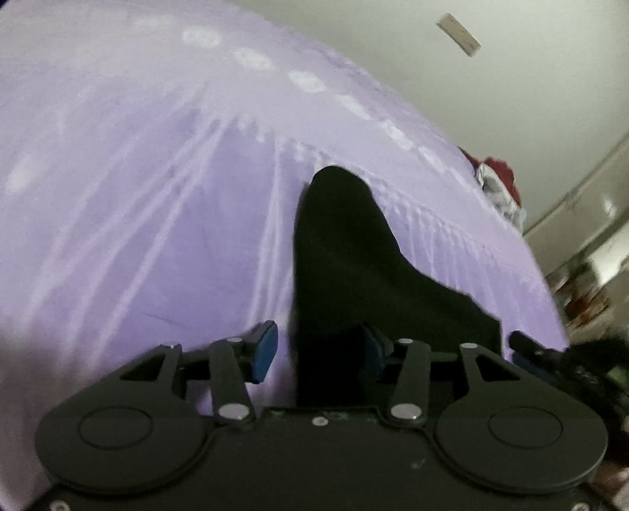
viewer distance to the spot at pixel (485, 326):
25.2 centimeters
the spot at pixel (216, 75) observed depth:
27.1 centimeters
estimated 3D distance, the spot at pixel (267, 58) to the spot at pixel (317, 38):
88.8 centimeters
